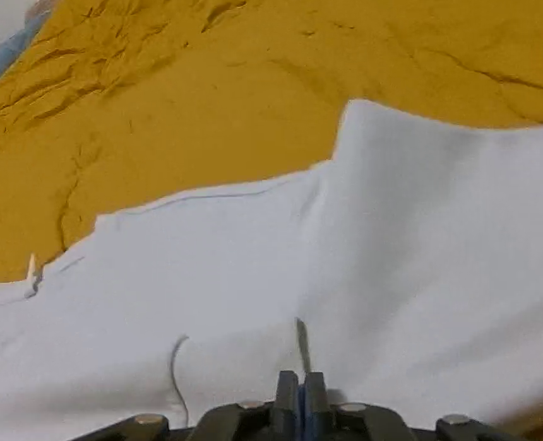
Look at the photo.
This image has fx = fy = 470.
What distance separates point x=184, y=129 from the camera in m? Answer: 0.439 meters
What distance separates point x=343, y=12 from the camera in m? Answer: 0.551 meters
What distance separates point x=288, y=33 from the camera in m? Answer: 0.544 meters
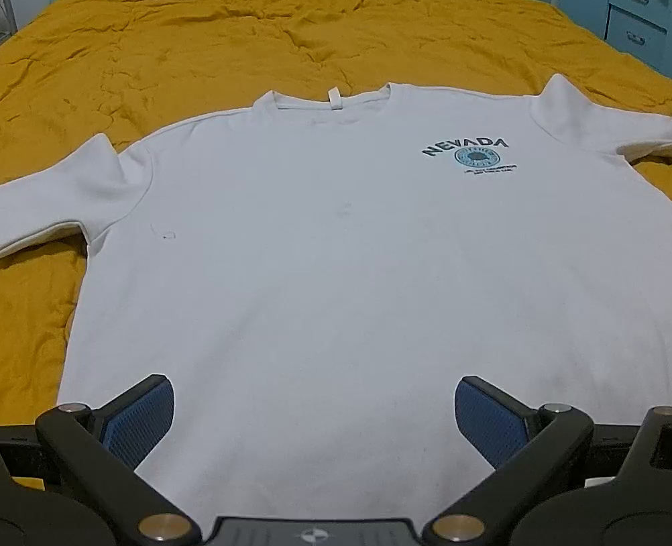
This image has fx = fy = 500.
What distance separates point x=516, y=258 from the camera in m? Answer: 0.371 meters
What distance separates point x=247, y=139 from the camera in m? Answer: 0.551 meters
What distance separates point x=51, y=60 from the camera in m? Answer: 0.920 meters
